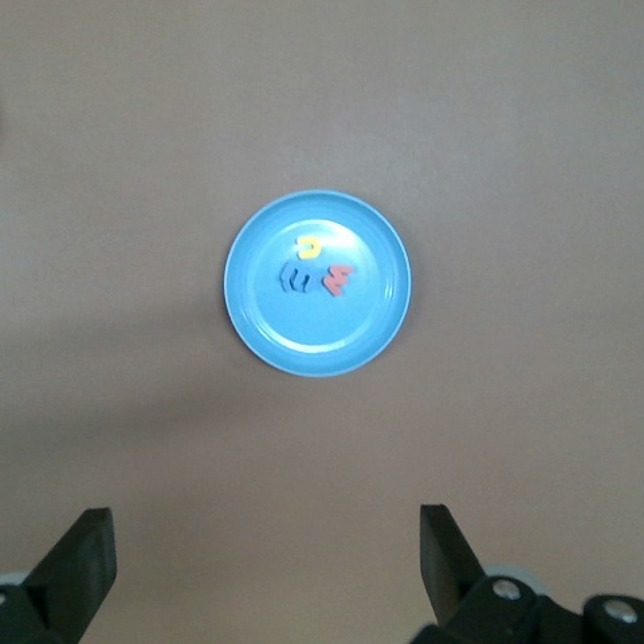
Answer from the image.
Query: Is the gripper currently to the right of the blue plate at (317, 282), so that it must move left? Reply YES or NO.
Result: NO.
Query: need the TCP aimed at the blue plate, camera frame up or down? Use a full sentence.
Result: Judging by the wrist camera, the tool tip reaches alignment with the blue plate by moving up.
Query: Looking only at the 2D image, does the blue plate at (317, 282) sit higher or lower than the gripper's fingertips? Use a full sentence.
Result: In the 2D image, the blue plate at (317, 282) appears higher than the gripper's fingertips.
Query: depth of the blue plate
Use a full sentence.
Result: The blue plate appears at a camera distance of 56.7 centimetres.
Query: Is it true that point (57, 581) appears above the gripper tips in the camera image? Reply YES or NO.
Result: NO.
